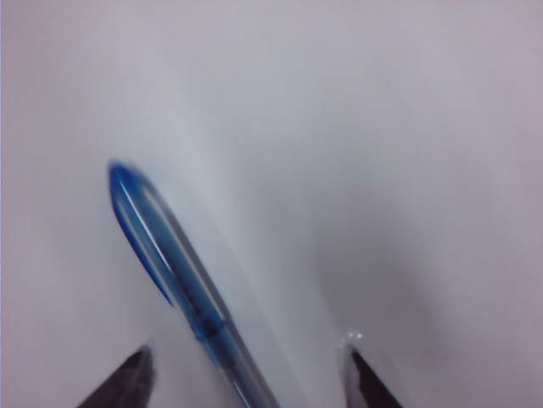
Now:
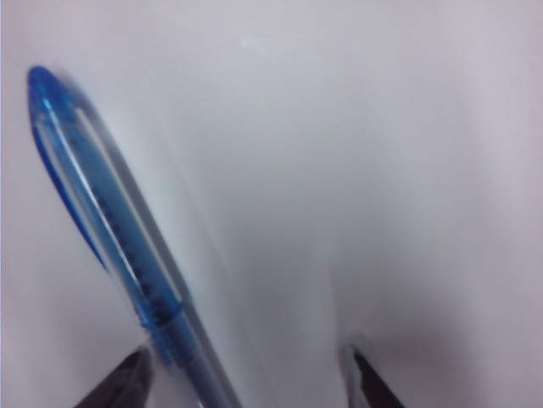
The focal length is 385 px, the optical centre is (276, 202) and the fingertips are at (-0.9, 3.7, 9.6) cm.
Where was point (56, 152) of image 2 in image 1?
[130, 218]
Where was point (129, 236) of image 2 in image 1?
[183, 272]
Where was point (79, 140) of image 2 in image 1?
[146, 210]
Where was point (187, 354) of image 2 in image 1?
[230, 359]
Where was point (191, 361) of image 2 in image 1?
[234, 365]
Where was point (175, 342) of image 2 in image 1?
[221, 350]
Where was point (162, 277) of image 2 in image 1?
[209, 302]
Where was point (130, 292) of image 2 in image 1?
[186, 314]
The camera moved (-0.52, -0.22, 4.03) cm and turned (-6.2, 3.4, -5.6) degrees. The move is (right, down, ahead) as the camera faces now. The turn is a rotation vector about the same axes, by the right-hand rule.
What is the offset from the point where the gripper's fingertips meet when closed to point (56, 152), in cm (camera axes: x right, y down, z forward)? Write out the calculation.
Match in image 1: (130, 218)
Lens distortion: small
Without the rotation = (130, 218) rotated by (6.2, -3.4, 5.6) degrees = (104, 160)
Disparity in x = 104 - 56 = 48 px
Pixels from centre = 104 - 276 = -172 px
Depth = (focal length × move right - pixels from centre × move ahead) / disparity = (385 × (-0.52) - (-172) × 4.03) / 48 = (-200.2 - (-693.16)) / 48 = 492.96 / 48 = 10.3 cm
Right of the camera = (x - centre x) × depth / focal length = (56 - 276) × 10.3 / 385 = -5.9 cm
Down from the camera = (y - centre y) × depth / focal length = (152 - 202) × 10.3 / 385 = -1.3 cm
From the fingertips = (right, down, depth) - fingertips = (-5.9, -1.3, 10.3) - (-0.9, 3.7, 9.6) = (-5.0, -5.0, 0.7) cm
Is that point where the fingertips would close? no
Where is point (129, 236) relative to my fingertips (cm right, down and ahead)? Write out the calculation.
Match in image 1: (183, 272)
Lens distortion: small
Without the rotation = (183, 272) rotated by (6.2, -3.4, 5.6) degrees = (155, 220)
Disparity in x = 155 - 129 = 26 px
Pixels from centre = 155 - 276 = -121 px
Depth = (focal length × move right - pixels from centre × move ahead) / disparity = (385 × (-0.52) - (-121) × 4.03) / 26 = (-200.2 - (-487.63)) / 26 = 287.43 / 26 = 11.1 cm
Right of the camera = (x - centre x) × depth / focal length = (129 - 276) × 11.1 / 385 = -4.2 cm
Down from the camera = (y - centre y) × depth / focal length = (236 - 202) × 11.1 / 385 = 1.0 cm
From the fingertips = (right, down, depth) - fingertips = (-4.2, 1.0, 11.1) - (-0.9, 3.7, 9.6) = (-3.3, -2.7, 1.5) cm
Is that point where the fingertips would close? no
